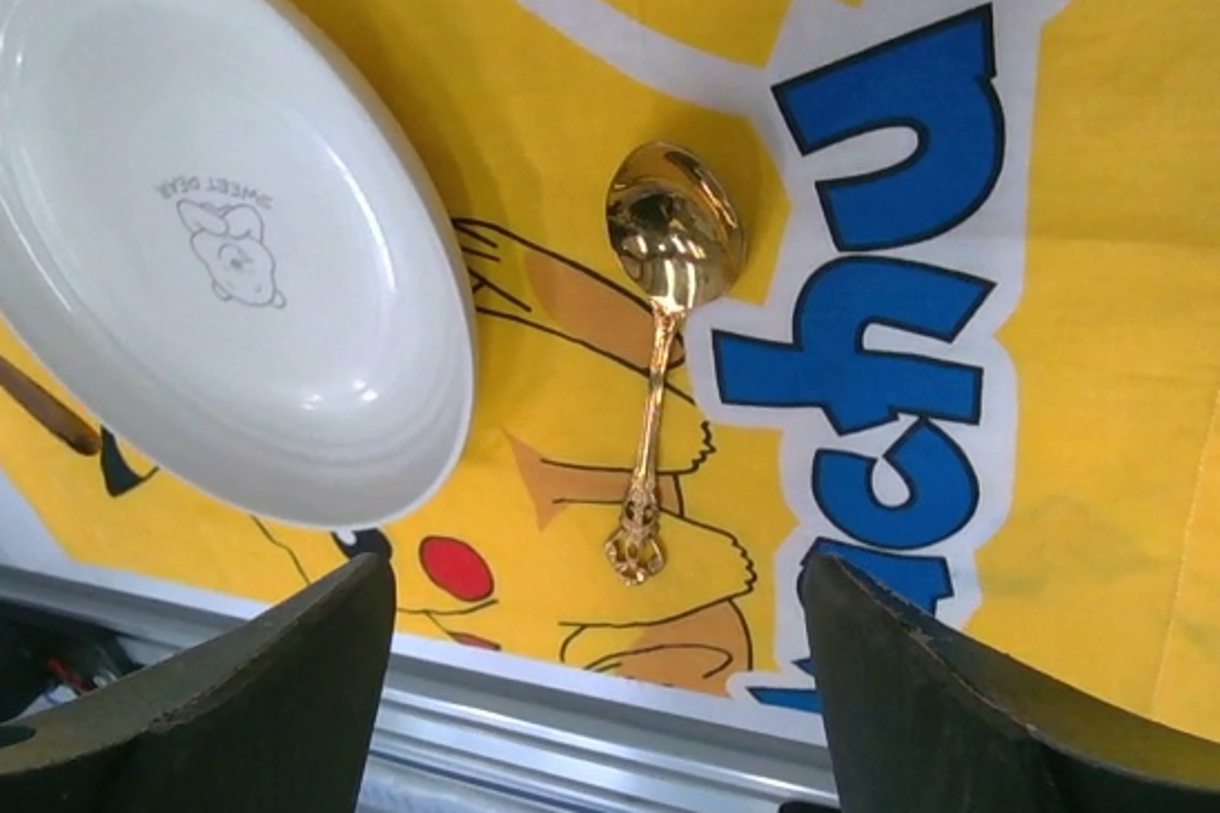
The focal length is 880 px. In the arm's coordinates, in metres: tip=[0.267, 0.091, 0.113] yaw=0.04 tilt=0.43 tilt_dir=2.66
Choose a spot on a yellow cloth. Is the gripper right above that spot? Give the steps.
Yellow cloth: at (1140, 544)
Where the gripper would land: (744, 305)
Offset right in the image: about 0.108 m
Offset up in the image: about -0.046 m
Image right, in the arm's axes = (cos(yaw), sin(yaw)) = (cos(0.04), sin(0.04)) = (0.999, 0.040)
Image up, in the arm's axes = (-sin(yaw), cos(yaw)) = (-0.040, 0.999)
Move = offset right * image right + offset up * image up = 0.108 * (0.999, 0.040) + (-0.046) * (-0.040, 0.999) = (0.110, -0.042) m
New position = tip + move = (0.267, 0.091) + (0.110, -0.042) = (0.377, 0.049) m
Length of the move = sqrt(0.110^2 + (-0.042)^2) = 0.118 m
Lined up (within 0.02 m)? 0.118 >= 0.02, so no
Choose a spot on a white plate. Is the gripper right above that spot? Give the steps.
White plate: at (165, 177)
Where the gripper would land: (744, 305)
Offset right in the image: about -0.183 m
Offset up in the image: about 0.007 m
Image right, in the arm's axes = (cos(yaw), sin(yaw)) = (cos(0.04), sin(0.04)) = (0.999, 0.040)
Image up, in the arm's axes = (-sin(yaw), cos(yaw)) = (-0.040, 0.999)
Move = offset right * image right + offset up * image up = -0.183 * (0.999, 0.040) + 0.007 * (-0.040, 0.999) = (-0.183, 0.000) m
New position = tip + move = (0.267, 0.091) + (-0.183, 0.000) = (0.084, 0.091) m
Length of the move = sqrt((-0.183)^2 + 0.000^2) = 0.183 m
Lined up (within 0.02 m)? 0.183 >= 0.02, so no
